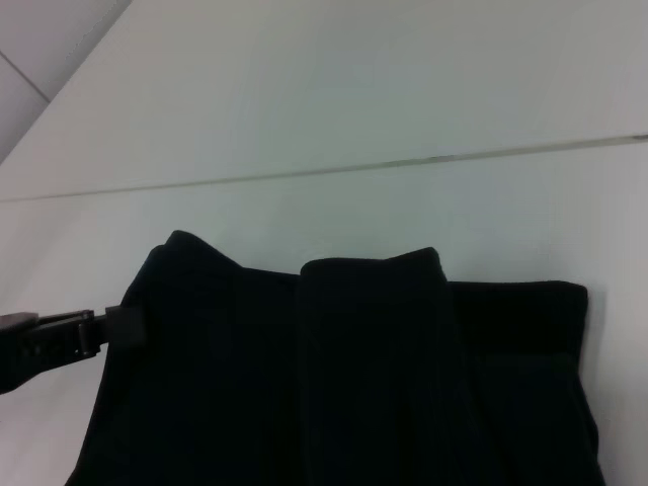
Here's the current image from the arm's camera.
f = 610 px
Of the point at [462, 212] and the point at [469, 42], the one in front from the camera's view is the point at [462, 212].
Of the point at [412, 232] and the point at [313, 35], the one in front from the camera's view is the point at [412, 232].
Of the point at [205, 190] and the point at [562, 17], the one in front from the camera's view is the point at [562, 17].
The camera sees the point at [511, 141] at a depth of 34.9 cm.
